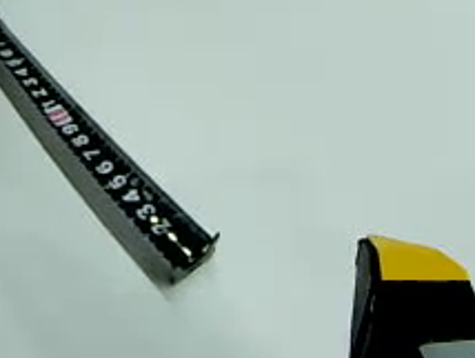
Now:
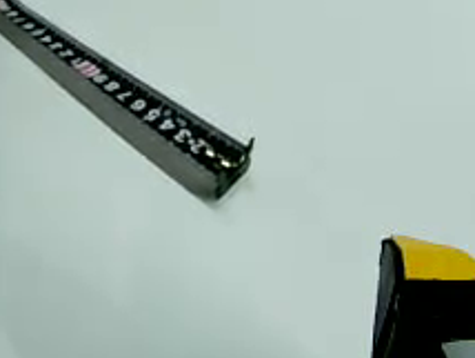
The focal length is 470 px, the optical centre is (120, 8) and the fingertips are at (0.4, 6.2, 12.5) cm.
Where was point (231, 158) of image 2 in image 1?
[193, 247]
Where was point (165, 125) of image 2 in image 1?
[129, 196]
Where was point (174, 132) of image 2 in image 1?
[137, 206]
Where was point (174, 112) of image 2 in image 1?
[141, 182]
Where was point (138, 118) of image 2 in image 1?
[101, 185]
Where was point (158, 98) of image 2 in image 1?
[127, 164]
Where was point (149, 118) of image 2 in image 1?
[113, 186]
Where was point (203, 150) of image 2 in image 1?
[165, 232]
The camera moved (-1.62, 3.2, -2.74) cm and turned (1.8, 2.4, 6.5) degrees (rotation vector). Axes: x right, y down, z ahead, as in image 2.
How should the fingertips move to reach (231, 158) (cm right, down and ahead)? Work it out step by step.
Match in image 1: (193, 247)
Lens distortion: too large to triangulate
Depth by eye ≈ 19.7 cm
Right of the camera ≈ 4.9 cm
Down from the camera ≈ 6.6 cm
From the fingertips = (right, down, depth) − fingertips = (4.9, 6.6, 19.7) − (0.4, 6.2, 12.5) = (4.5, 0.4, 7.2) cm
Would closing now pinch that exact spot? no
